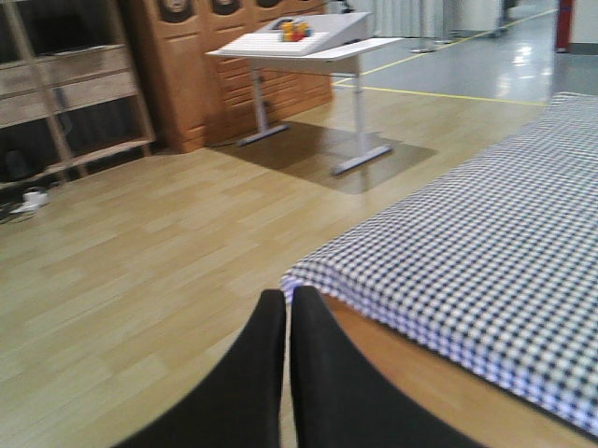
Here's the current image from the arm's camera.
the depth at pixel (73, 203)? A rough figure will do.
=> 2.8 m
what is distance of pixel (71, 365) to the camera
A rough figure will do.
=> 1.5 m
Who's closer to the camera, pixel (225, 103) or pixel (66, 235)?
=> pixel (66, 235)
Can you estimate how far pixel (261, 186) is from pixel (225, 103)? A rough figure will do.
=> 1.1 m
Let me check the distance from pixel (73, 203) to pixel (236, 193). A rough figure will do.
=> 1.0 m
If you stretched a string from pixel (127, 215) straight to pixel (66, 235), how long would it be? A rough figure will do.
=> 0.3 m
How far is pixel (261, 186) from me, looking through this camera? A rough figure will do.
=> 2.7 m
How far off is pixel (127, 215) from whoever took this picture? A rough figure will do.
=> 2.5 m
